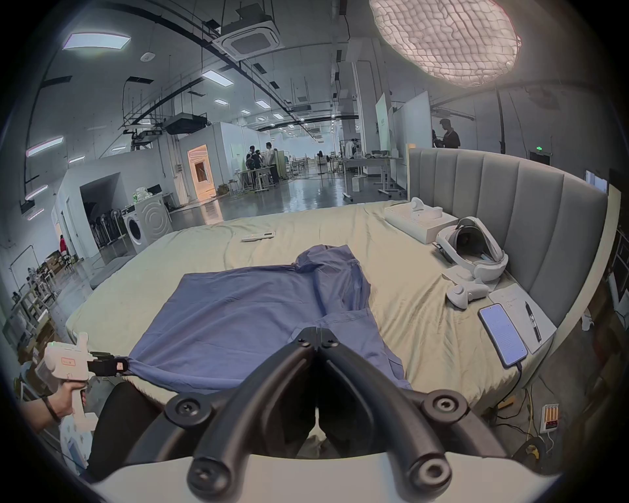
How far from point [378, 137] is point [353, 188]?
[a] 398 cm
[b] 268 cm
b
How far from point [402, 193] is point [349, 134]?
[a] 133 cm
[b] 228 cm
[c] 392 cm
c
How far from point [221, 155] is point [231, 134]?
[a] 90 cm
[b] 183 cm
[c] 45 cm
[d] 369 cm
a
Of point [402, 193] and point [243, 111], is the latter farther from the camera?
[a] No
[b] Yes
b
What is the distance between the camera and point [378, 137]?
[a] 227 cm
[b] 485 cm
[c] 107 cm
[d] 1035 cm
b
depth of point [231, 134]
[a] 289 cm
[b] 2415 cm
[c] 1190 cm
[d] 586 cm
d
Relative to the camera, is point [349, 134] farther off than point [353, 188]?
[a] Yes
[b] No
a
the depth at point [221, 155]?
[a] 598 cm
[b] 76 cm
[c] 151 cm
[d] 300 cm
a
